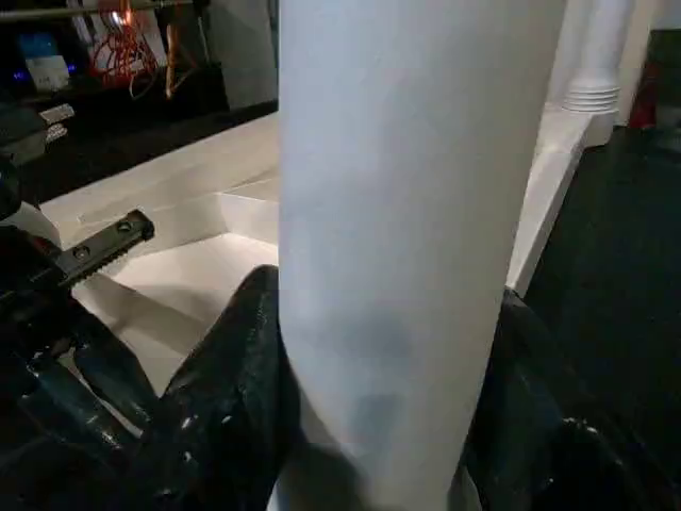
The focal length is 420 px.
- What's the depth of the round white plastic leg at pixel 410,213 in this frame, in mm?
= 60
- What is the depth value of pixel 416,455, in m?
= 0.077
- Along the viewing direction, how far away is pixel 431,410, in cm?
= 7.2
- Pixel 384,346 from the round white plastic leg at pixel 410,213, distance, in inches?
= 0.8
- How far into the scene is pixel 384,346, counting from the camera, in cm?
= 6.6
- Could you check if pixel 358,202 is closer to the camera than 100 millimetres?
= yes
